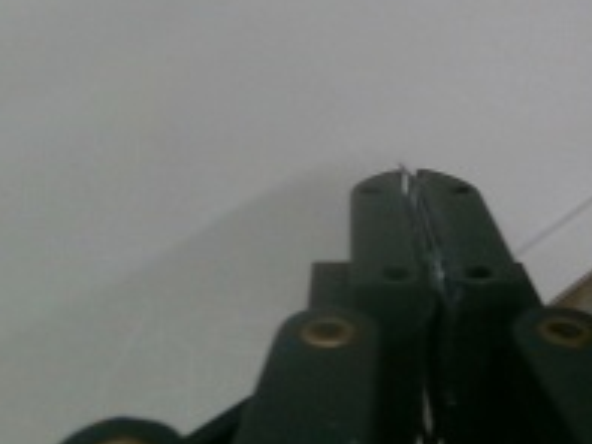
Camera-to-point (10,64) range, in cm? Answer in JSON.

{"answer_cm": 14.2}

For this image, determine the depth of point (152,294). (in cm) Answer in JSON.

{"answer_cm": 10.7}

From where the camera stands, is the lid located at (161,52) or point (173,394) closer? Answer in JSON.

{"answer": "point (173,394)"}

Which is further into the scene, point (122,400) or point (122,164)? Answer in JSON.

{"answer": "point (122,164)"}

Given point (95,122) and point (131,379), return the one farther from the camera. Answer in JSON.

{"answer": "point (95,122)"}

